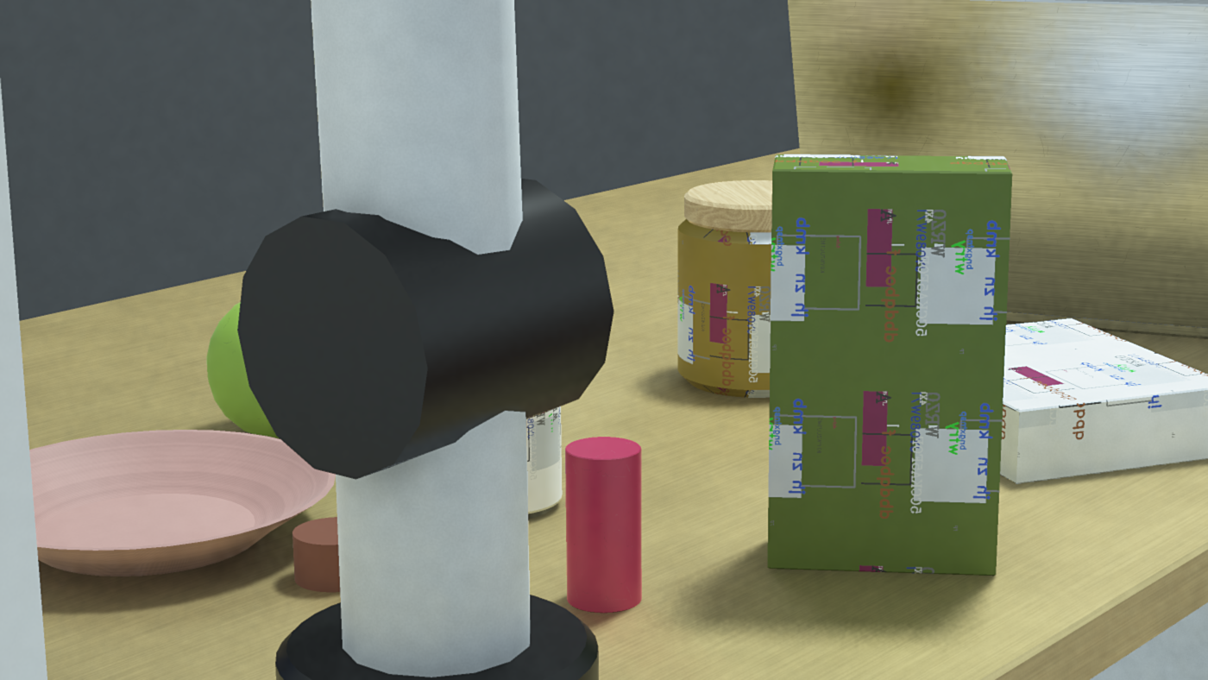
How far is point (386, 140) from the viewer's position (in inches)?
26.34

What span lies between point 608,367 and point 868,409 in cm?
36.1

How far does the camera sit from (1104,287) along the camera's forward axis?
50.68 inches

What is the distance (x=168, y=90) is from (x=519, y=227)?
2.707 m

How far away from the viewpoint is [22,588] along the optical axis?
1.438 feet

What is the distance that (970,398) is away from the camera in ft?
2.883

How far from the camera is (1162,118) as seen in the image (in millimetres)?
1216

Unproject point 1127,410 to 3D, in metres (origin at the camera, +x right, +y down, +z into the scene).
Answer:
(0.253, 0.034, 1.027)

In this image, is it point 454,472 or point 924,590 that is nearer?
point 454,472

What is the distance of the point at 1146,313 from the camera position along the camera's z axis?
1286 millimetres

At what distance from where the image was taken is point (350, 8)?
2.177 ft

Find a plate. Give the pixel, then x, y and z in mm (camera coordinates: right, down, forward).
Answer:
[164,499], at (-205, 74, 991)

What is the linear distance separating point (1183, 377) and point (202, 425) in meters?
0.506

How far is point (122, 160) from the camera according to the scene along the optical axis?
3.311 metres

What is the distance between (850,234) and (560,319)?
8.02 inches

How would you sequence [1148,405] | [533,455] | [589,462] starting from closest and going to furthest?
[589,462]
[533,455]
[1148,405]

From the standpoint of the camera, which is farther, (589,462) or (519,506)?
(589,462)

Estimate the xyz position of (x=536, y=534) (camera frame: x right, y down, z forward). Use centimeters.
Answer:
(-3.0, 8.7, 95.2)
